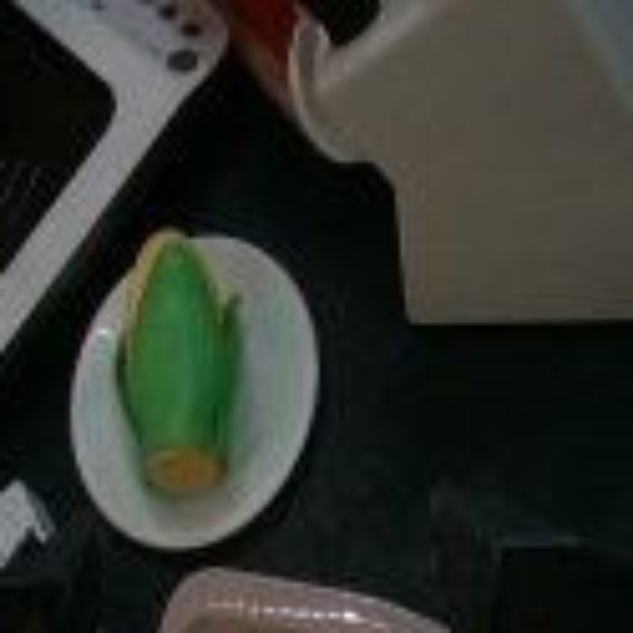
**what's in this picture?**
a toy-looking ear of corn with a green husk lies on a white oval plate on a dark surface, with a few pale objects around it.

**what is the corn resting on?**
the corn is on a white oval plate.

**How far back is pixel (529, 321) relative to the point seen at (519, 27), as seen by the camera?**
83mm

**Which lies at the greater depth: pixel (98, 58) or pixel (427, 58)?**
Pixel (98, 58)

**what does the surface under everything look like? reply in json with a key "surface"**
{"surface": "dark, nearly black"}

